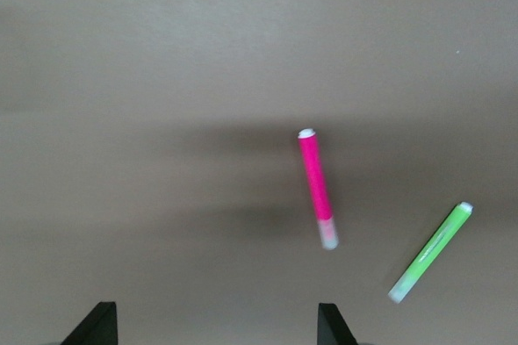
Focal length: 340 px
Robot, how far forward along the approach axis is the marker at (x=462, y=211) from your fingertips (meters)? 0.195
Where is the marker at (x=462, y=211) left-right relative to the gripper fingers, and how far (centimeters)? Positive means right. 24.5
